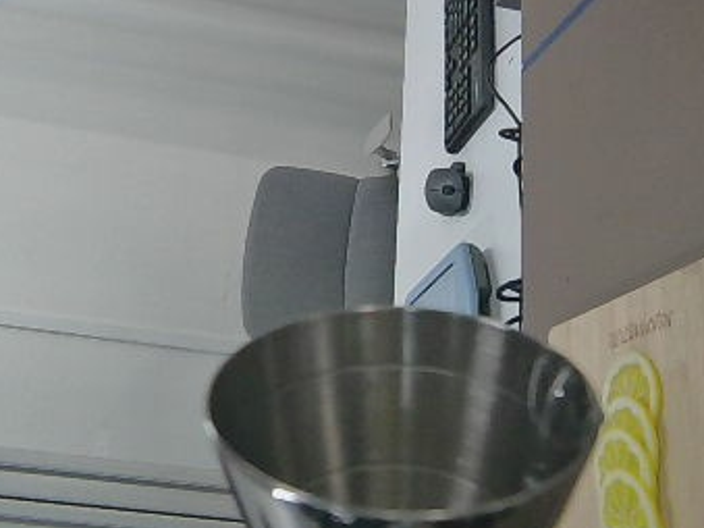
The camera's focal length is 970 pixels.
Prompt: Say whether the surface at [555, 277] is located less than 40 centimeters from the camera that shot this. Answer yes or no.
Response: no

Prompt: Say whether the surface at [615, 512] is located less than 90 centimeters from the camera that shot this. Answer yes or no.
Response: yes

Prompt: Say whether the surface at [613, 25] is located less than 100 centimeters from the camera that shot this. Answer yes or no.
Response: yes

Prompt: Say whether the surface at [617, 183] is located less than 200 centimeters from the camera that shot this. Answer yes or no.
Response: yes

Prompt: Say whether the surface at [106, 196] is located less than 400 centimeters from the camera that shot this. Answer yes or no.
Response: yes

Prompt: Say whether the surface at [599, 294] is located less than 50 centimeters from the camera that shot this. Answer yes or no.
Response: no

